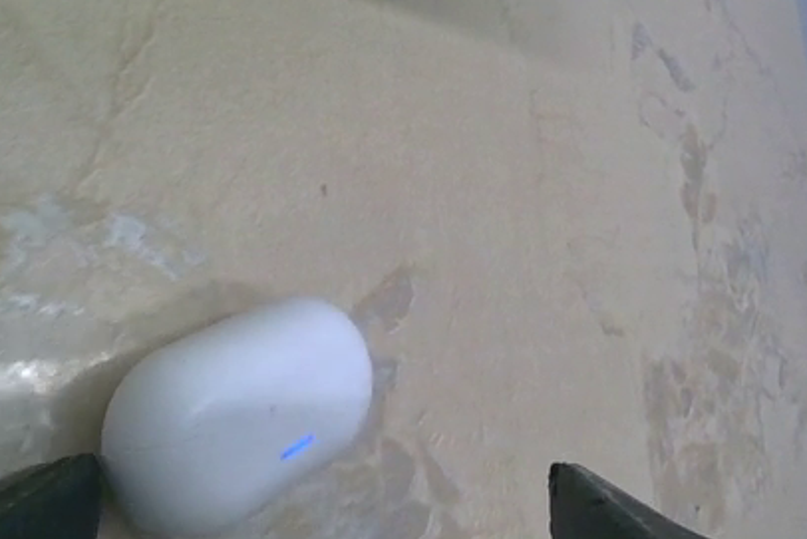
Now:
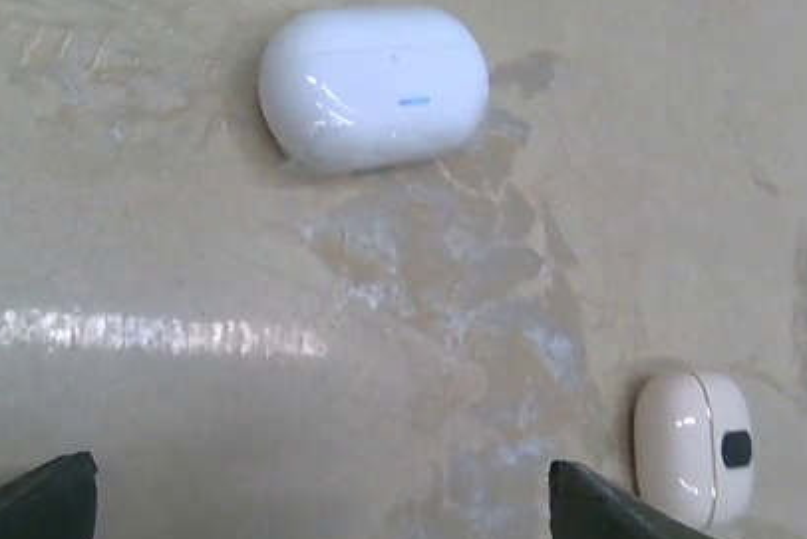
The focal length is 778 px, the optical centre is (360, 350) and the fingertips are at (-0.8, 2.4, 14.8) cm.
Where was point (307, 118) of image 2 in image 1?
[171, 510]
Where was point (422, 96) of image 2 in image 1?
[306, 437]
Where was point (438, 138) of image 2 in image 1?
[320, 461]
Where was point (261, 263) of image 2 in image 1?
out of view
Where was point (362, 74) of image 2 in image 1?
[239, 442]
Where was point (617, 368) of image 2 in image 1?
out of view
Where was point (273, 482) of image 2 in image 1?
out of view
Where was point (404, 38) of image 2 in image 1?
[279, 368]
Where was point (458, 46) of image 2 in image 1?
[336, 345]
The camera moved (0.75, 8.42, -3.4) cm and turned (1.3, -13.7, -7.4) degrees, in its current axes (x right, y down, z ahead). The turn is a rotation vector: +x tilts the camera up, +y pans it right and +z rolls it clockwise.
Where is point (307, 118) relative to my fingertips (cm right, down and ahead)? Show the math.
Same point in image 1: (171, 510)
Lens distortion: small
Without the rotation = (171, 510) rotated by (-1.3, 13.7, 7.4) degrees = (340, 510)
Shift in y = 510 - 118 = 392 px
Pixels from centre = 510 - 350 = 160 px
Depth = (focal length * move down - pixels from centre * move ahead) / shift = (778 * 8.42 - 160 * (-3.4)) / 392 = (6550.76 - (-544)) / 392 = 7094.76 / 392 = 18.1 cm
Right of the camera = (x - centre x) * depth / focal length = (307 - 360) * 18.1 / 778 = -1.2 cm
Down from the camera = (y - centre y) * depth / focal length = (118 - 350) * 18.1 / 778 = -5.4 cm
Offset = (right, down, depth) - fingertips = (-1.2, -5.4, 18.1) - (-0.8, 2.4, 14.8) = (-0.4, -7.8, 3.3) cm
Between the fingers? no
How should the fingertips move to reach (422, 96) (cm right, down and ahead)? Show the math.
Same point in image 1: (306, 437)
Lens distortion: small
Without the rotation = (306, 437) rotated by (-1.3, 13.7, 7.4) degrees = (481, 460)
Shift in y = 460 - 96 = 364 px
Pixels from centre = 460 - 350 = 110 px
Depth = (focal length * move down - pixels from centre * move ahead) / shift = (778 * 8.42 - 110 * (-3.4)) / 364 = (6550.76 - (-374)) / 364 = 6924.76 / 364 = 19.0 cm
Right of the camera = (x - centre x) * depth / focal length = (422 - 360) * 19.0 / 778 = 1.5 cm
Down from the camera = (y - centre y) * depth / focal length = (96 - 350) * 19.0 / 778 = -6.2 cm
Offset = (right, down, depth) - fingertips = (1.5, -6.2, 19.0) - (-0.8, 2.4, 14.8) = (2.3, -8.6, 4.2) cm
Between the fingers? no
